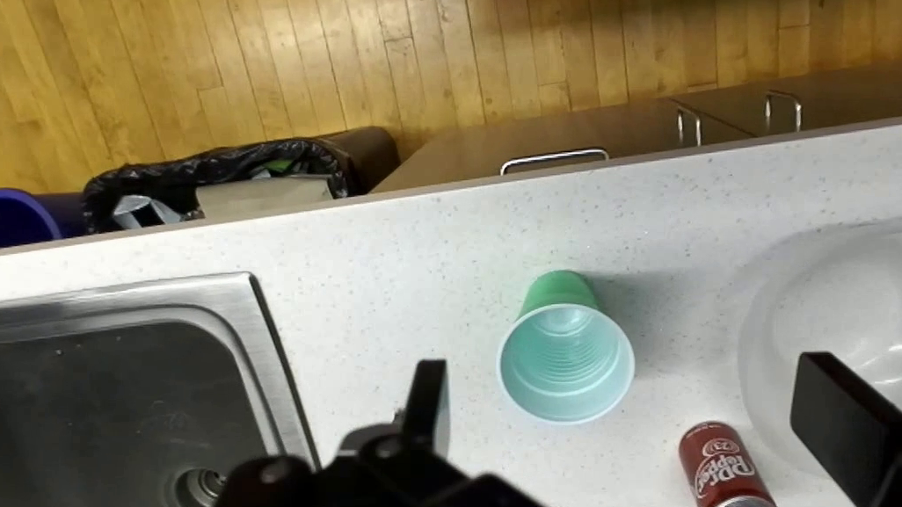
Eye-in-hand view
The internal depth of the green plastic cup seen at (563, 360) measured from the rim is 4 inches.
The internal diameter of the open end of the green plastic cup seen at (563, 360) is 3 inches.
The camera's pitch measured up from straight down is 19°.
